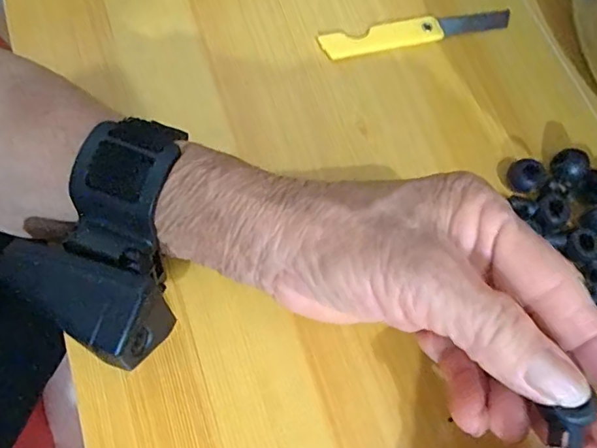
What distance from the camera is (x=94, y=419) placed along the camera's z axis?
8.02 inches

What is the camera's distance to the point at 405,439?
0.680 ft

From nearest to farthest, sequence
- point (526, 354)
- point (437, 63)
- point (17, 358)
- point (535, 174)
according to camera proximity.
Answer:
point (526, 354) < point (535, 174) < point (437, 63) < point (17, 358)

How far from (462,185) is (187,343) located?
0.445 ft

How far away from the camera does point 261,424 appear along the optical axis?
8.09 inches

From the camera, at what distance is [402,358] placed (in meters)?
0.217

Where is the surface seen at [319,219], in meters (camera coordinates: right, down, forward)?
(0.007, -0.002, 0.160)

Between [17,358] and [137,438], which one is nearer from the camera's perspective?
[137,438]

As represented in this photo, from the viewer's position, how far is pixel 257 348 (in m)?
0.217

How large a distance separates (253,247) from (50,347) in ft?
0.934

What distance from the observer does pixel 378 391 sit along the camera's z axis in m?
0.213

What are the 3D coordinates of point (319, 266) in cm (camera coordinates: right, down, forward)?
(0.7, 1.4, 15.9)

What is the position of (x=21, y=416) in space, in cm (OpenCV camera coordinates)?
(-21.0, 14.6, 36.0)

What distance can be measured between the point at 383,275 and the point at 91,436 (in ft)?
0.482

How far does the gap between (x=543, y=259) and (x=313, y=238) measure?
0.252 ft

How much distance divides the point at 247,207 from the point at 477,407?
0.341ft

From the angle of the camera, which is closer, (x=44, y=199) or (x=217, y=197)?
(x=217, y=197)

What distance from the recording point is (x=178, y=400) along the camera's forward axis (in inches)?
8.17

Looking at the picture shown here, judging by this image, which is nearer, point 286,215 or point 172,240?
point 286,215

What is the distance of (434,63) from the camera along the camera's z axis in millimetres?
273

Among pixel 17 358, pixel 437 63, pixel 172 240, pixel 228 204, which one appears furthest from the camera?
pixel 17 358

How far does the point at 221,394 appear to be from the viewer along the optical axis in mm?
209

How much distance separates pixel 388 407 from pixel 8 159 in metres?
0.191
